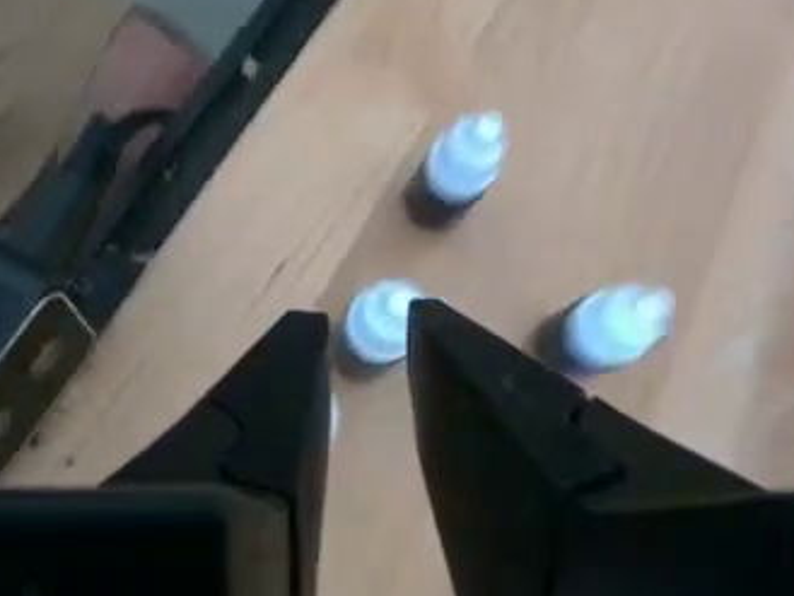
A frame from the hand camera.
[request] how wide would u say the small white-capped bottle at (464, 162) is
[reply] 1.8 cm
